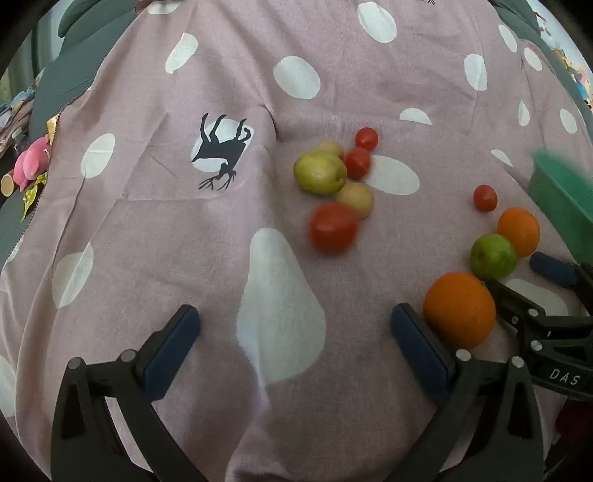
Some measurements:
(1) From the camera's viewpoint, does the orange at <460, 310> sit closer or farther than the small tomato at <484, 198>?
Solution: Closer
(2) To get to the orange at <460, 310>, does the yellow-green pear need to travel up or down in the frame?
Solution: Down
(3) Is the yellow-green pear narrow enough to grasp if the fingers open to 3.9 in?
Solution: Yes
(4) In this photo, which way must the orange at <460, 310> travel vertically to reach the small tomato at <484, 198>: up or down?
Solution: Up
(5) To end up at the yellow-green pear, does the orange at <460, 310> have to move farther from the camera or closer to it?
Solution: Farther
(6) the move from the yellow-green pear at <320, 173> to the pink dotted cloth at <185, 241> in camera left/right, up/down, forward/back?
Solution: Left 3.6 in, down 1.9 in, back 0.7 in
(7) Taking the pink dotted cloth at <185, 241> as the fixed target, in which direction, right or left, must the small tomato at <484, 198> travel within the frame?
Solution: Left
